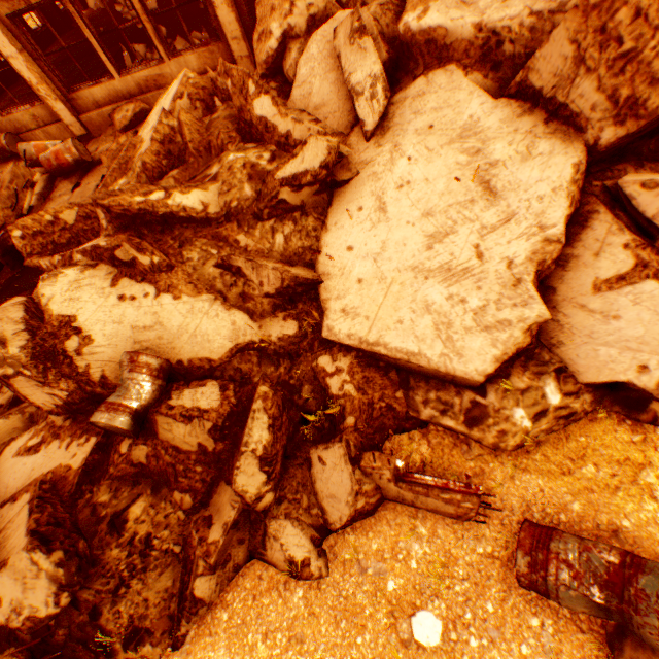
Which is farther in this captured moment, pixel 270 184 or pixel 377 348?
pixel 270 184

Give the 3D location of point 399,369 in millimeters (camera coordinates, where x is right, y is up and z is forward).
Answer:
(829, -473, 3932)

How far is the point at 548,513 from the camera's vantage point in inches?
125

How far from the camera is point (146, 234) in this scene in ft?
14.6

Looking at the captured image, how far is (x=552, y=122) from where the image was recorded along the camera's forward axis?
3.59m

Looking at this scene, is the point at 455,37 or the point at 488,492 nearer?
the point at 488,492

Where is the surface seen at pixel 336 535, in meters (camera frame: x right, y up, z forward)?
(0.07, -2.24, 3.57)

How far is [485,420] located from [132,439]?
12.6 feet

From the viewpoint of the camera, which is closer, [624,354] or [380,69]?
[624,354]

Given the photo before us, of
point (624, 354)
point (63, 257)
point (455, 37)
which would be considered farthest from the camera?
point (63, 257)

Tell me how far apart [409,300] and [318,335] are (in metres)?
1.28

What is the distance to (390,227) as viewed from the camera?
159 inches

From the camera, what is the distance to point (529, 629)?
9.30 feet

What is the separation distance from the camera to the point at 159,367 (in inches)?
146

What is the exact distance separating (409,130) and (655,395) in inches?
157

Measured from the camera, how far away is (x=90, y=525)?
3354mm

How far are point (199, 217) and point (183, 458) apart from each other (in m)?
3.11

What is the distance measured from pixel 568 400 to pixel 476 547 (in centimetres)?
170

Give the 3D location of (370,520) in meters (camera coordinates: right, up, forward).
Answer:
(0.44, -2.07, 3.57)

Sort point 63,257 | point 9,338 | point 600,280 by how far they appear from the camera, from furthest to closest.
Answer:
point 63,257 > point 9,338 > point 600,280

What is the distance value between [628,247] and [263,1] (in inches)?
284

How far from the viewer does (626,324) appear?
10.2ft

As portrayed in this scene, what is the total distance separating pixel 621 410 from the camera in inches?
126
